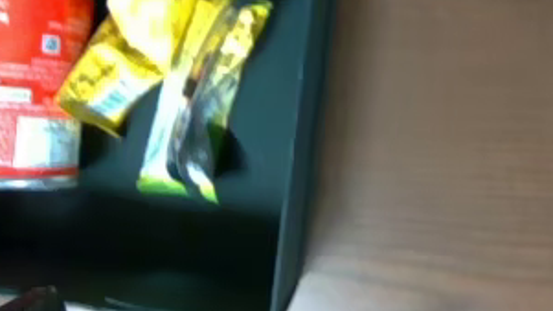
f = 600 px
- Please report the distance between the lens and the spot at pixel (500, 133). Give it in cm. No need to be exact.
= 32
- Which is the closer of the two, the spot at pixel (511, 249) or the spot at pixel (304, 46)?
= spot at pixel (304, 46)
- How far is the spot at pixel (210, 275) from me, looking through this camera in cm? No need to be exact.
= 35
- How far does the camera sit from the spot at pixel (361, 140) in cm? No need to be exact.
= 34
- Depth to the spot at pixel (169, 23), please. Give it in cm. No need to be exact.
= 31
